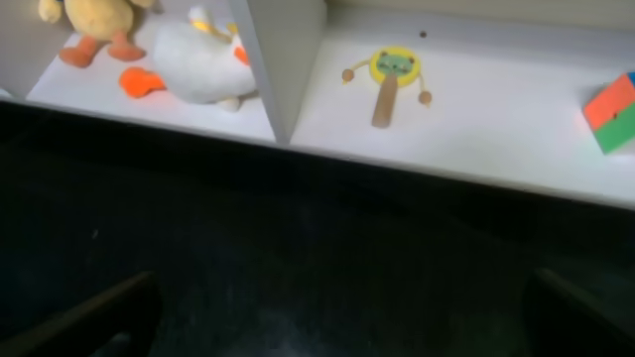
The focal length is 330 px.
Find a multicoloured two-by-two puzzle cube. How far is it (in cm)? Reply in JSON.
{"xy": [609, 110], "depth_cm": 28.0}
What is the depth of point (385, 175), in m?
0.387
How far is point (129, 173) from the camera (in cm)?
41.6
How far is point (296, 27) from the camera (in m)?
0.272
